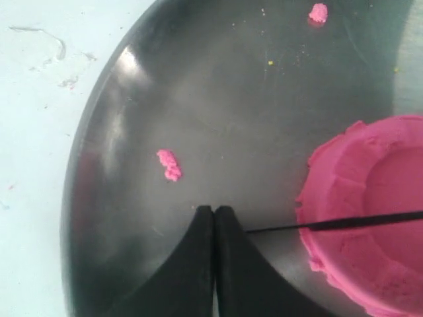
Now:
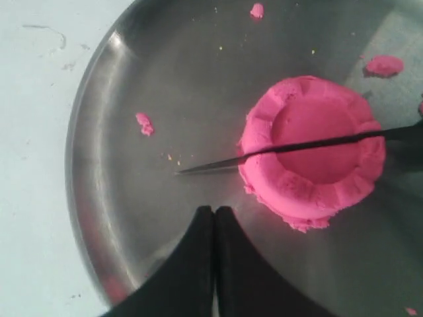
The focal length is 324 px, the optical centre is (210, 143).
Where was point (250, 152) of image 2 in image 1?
[330, 225]
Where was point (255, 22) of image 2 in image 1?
[315, 29]
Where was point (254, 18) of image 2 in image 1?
[313, 24]
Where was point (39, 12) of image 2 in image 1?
[32, 9]
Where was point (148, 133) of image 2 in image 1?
[174, 178]
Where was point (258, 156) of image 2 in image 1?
[345, 233]
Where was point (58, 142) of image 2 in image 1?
[53, 186]
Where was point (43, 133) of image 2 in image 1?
[34, 174]
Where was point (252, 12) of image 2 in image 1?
[311, 15]
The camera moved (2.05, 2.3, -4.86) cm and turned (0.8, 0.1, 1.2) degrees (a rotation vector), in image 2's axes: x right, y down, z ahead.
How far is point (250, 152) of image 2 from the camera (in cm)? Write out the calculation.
Same point in image 1: (330, 225)
Lens distortion: small
Corrected for the turn = (330, 225) rotated by (-0.8, -0.1, -1.2) degrees = (332, 227)
Disparity in x = 332 - 250 = 82 px
Pixels from centre = 332 - 210 = 122 px
Depth = (focal length * move right - pixels from centre * move ahead) / disparity = (324 * 2.05 - 122 * (-4.86)) / 82 = (664.2 - (-592.92)) / 82 = 1257.12 / 82 = 15.3 cm
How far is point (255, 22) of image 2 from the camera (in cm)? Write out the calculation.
Same point in image 1: (315, 29)
Lens distortion: small
Corrected for the turn = (315, 29) rotated by (-0.8, -0.1, -1.2) degrees = (312, 32)
Disparity in x = 312 - 255 = 57 px
Pixels from centre = 312 - 210 = 102 px
Depth = (focal length * move right - pixels from centre * move ahead) / disparity = (324 * 2.05 - 102 * (-4.86)) / 57 = (664.2 - (-495.72)) / 57 = 1159.92 / 57 = 20.3 cm
